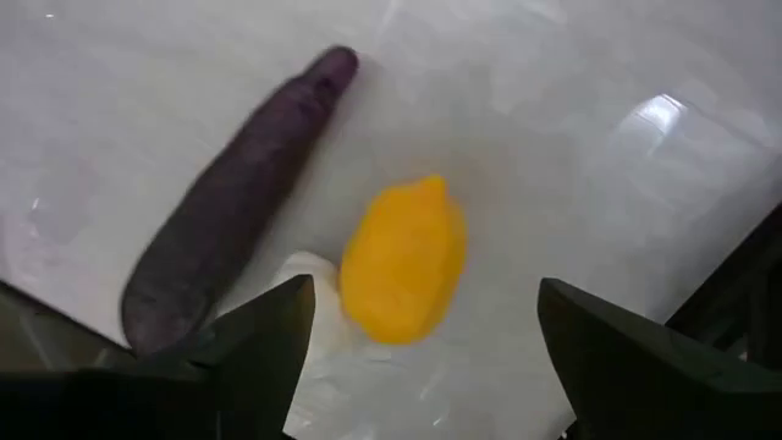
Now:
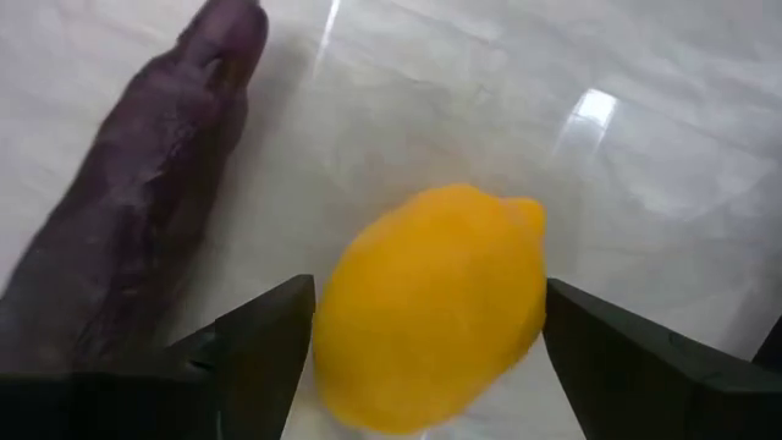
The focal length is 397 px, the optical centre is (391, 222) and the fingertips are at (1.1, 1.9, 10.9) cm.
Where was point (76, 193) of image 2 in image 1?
[220, 163]
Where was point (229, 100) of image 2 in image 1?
[327, 107]
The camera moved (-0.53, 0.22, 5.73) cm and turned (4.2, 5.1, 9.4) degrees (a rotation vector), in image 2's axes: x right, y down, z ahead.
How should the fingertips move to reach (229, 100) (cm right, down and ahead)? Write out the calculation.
In image 1: (327, 107)
Lens distortion: small
Corrected for the turn = (327, 107) rotated by (-4.2, -5.1, -9.4) degrees = (276, 151)
Shift in y = 151 - 100 = 51 px
Pixels from centre = 151 - 222 = -71 px
Depth = (focal length · move down - pixels from centre · move ahead) / shift = (397 · 0.22 - (-71) · 5.73) / 51 = (87.34 - (-406.83)) / 51 = 494.17 / 51 = 9.7 cm
Right of the camera = (x - centre x) · depth / focal length = (229 - 391) · 9.7 / 397 = -4.0 cm
Down from the camera = (y - centre y) · depth / focal length = (100 - 222) · 9.7 / 397 = -3.0 cm
From the fingertips = (right, down, depth) - fingertips = (-4.0, -3.0, 9.7) - (1.1, 1.9, 10.9) = (-5.1, -4.9, -1.2) cm
Would closing now pinch that exact spot? no
